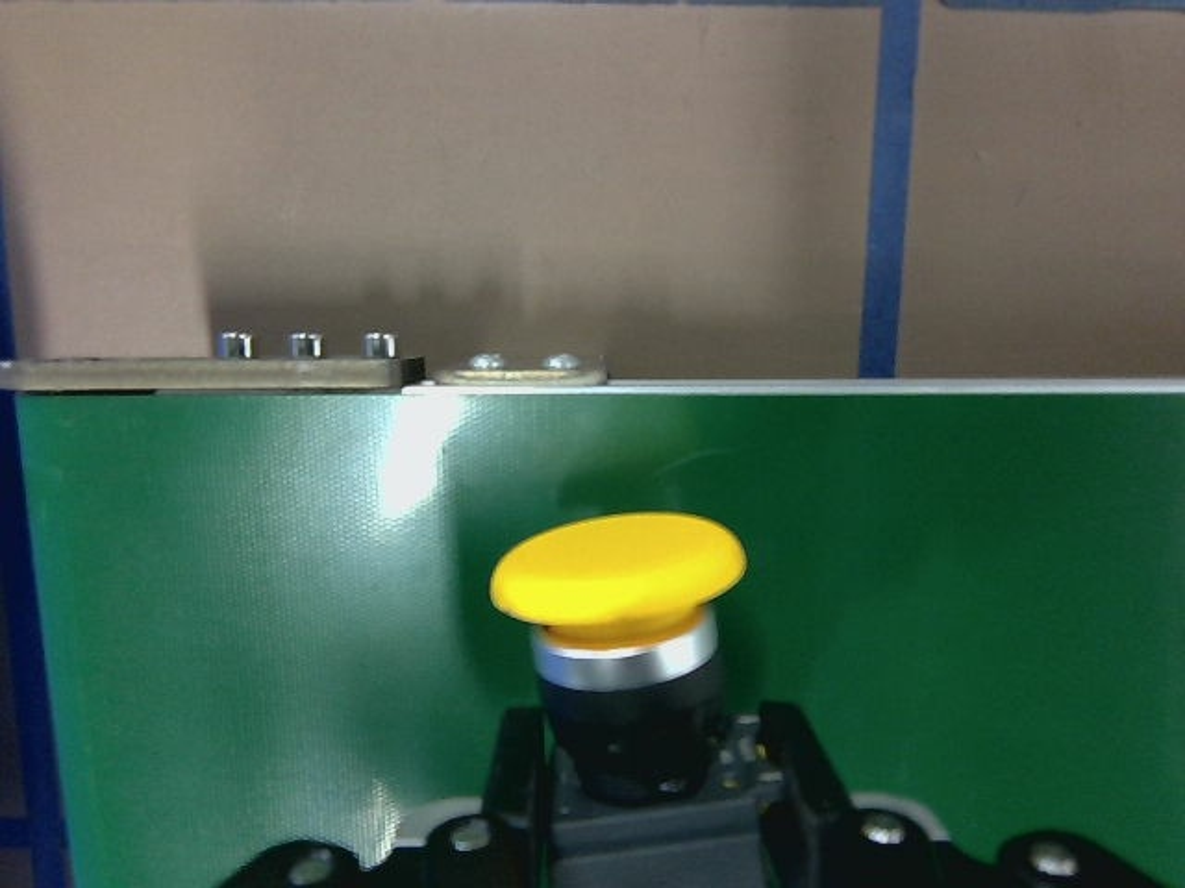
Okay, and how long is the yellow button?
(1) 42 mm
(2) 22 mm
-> 1
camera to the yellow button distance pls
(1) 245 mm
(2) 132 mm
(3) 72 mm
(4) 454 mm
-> 2
